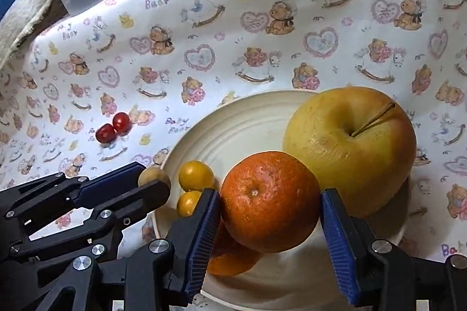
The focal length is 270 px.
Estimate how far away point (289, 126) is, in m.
0.175
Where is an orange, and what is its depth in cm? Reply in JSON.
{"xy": [271, 198], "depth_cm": 10.8}
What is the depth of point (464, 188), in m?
0.190
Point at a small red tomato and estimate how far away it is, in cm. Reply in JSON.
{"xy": [105, 134], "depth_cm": 27.9}
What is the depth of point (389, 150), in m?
0.138
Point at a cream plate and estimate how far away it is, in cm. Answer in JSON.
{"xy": [296, 279], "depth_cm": 15.8}
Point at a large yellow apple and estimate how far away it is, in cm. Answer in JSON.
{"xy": [369, 164], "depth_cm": 13.5}
